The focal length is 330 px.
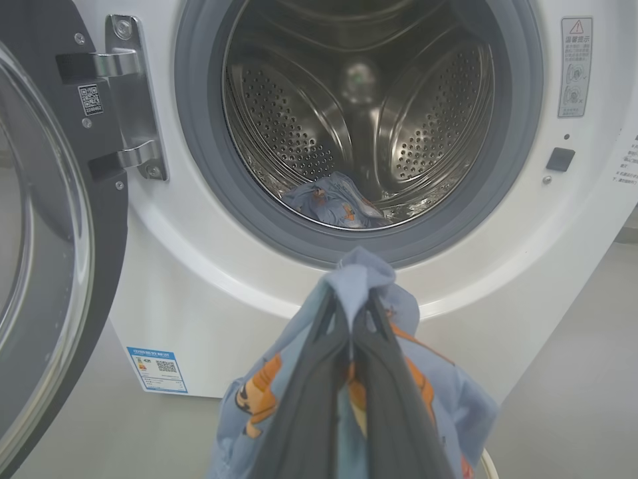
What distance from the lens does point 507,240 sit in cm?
33.5

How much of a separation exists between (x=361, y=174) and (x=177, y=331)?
0.421 m

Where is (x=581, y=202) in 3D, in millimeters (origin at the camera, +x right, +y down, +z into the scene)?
(258, -36, 288)

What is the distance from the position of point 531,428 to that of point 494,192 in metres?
0.462

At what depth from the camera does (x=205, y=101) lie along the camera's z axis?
29.0 centimetres

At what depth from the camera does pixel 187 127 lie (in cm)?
30.2

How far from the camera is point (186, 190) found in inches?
13.32

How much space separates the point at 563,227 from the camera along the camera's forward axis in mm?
304

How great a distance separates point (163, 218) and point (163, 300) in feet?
0.342

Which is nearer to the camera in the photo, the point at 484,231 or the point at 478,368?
the point at 484,231

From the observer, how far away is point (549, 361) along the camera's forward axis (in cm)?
62.9

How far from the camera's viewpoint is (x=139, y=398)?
1.769 ft

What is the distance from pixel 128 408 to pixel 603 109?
70.9 cm

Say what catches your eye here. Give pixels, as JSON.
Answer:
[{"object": "large round door", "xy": [104, 220]}]

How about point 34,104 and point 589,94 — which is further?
point 589,94

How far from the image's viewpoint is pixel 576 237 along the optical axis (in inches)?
12.08

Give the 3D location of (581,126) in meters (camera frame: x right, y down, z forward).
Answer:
(0.239, -0.103, 0.263)

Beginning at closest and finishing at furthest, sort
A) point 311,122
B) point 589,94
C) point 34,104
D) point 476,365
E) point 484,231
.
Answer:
point 34,104 → point 589,94 → point 484,231 → point 476,365 → point 311,122
